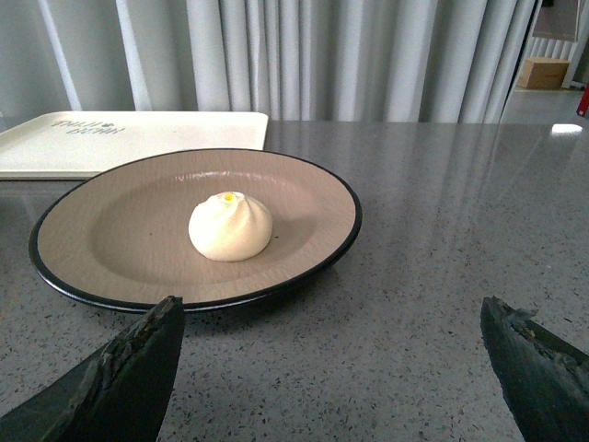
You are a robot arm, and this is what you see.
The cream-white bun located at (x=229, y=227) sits 238 millimetres from the camera.
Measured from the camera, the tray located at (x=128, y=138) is 556 millimetres away.
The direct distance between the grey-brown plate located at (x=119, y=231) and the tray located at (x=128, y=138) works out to 340 millimetres.
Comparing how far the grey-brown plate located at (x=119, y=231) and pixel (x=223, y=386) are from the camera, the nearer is pixel (x=223, y=386).
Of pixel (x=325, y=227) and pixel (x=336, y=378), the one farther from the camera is pixel (x=325, y=227).
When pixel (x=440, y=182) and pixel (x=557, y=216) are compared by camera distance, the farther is pixel (x=440, y=182).
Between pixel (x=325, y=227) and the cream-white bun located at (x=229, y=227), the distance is 67 millimetres.
